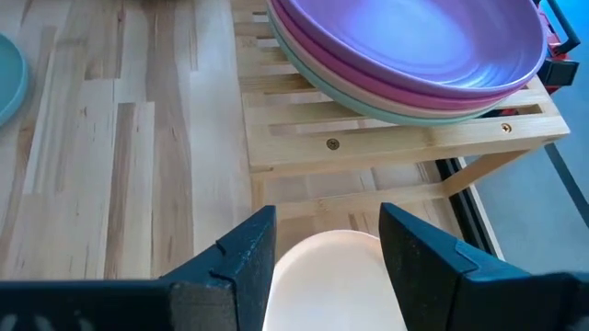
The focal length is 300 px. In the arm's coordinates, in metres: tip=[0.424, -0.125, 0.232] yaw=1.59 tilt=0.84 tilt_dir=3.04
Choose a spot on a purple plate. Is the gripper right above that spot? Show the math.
Purple plate: pixel (451, 49)
Going straight down, the gripper lands at: (280, 282)
Error right in the image ≈ 0.097 m
Error up in the image ≈ 0.130 m
Image right, in the arm's axes = (cos(yaw), sin(yaw)) = (cos(1.59), sin(1.59)) = (-0.019, 1.000)
Image up, in the arm's axes = (-sin(yaw), cos(yaw)) = (-1.000, -0.019)
Move = error right · image right + error up · image up = 0.097 · (-0.019, 1.000) + 0.130 · (-1.000, -0.019) = (-0.132, 0.095) m
Target = tip + move = (0.424, -0.125) + (-0.132, 0.095) = (0.292, -0.030) m
Length of the move = √((-0.132)² + 0.095²) = 0.163 m
Lined up (within 0.02 m)? 0.163 ≥ 0.02, so no
